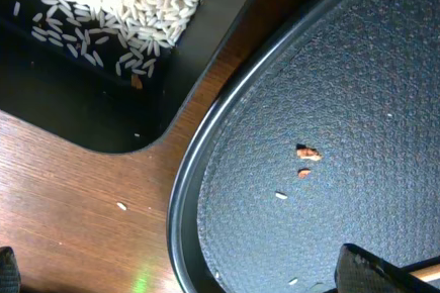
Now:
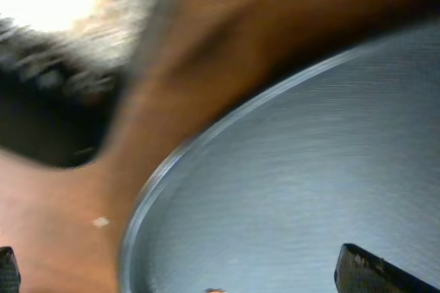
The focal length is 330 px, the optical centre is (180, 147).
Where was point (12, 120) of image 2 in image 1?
[60, 100]
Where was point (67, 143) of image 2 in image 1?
[116, 127]
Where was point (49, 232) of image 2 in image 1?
[71, 216]
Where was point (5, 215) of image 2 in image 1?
[28, 196]
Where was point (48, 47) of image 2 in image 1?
[100, 25]
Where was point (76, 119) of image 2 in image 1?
[121, 102]
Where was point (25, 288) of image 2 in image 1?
[39, 270]
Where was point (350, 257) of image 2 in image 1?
on the gripper
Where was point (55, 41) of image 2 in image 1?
[109, 19]
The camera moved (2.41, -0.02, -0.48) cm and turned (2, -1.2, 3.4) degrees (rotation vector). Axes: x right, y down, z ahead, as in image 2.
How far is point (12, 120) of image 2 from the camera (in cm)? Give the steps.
Match in image 1: (60, 100)
Lens distortion: small
Without the rotation = (60, 100) rotated by (-2, 1.2, -3.4) degrees = (66, 119)
Shift in x = 66 - 12 = 54 px
Pixels from centre = 66 - 180 = -114 px
Depth = (focal length * move right - pixels from centre * move ahead) / shift = (330 * 2.41 - (-114) * (-0.48)) / 54 = (795.3 - 54.72) / 54 = 740.58 / 54 = 13.7 cm
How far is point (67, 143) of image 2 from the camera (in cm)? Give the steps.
Match in image 1: (116, 127)
Lens distortion: small
Without the rotation = (116, 127) rotated by (-2, 1.2, -3.4) degrees = (122, 142)
Shift in x = 122 - 67 = 55 px
Pixels from centre = 122 - 180 = -58 px
Depth = (focal length * move right - pixels from centre * move ahead) / shift = (330 * 2.41 - (-58) * (-0.48)) / 55 = (795.3 - 27.84) / 55 = 767.46 / 55 = 14.0 cm
